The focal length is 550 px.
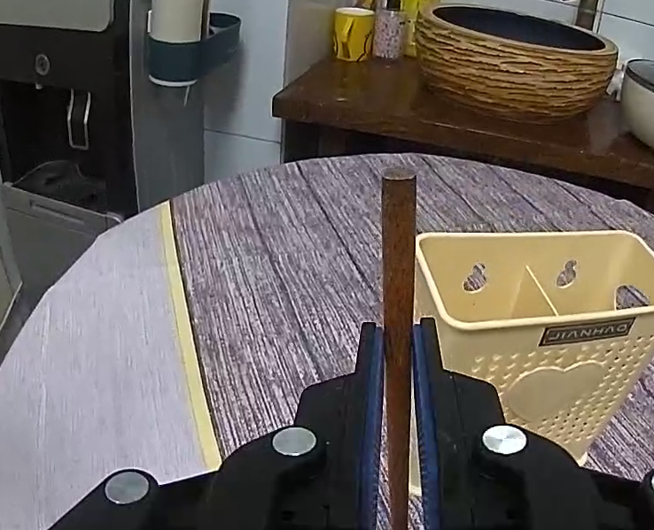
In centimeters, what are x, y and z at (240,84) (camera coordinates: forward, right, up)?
(95.5, -16.5, 32.7)

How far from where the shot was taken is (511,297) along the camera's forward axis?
0.991 ft

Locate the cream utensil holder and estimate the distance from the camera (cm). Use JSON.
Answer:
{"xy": [558, 352], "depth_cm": 24.3}

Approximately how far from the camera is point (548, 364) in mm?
247

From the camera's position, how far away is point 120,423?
343 millimetres

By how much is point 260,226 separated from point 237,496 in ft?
1.592

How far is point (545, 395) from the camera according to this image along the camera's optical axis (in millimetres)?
263

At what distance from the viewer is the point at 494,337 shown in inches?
9.02

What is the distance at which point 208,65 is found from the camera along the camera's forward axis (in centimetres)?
77.9

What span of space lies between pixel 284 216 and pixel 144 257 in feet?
0.508

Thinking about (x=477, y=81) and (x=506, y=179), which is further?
(x=477, y=81)

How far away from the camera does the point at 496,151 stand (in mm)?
810

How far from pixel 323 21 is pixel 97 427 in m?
0.925

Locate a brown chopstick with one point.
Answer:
[397, 276]

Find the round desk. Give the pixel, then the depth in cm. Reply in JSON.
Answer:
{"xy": [254, 276], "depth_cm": 47.8}

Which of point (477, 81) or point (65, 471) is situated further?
point (477, 81)

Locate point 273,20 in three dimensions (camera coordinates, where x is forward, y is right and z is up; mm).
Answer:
(871, -101, 418)

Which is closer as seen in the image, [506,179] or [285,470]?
[285,470]

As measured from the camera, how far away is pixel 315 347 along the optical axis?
1.378 feet

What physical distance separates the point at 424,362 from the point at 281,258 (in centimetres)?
40.8
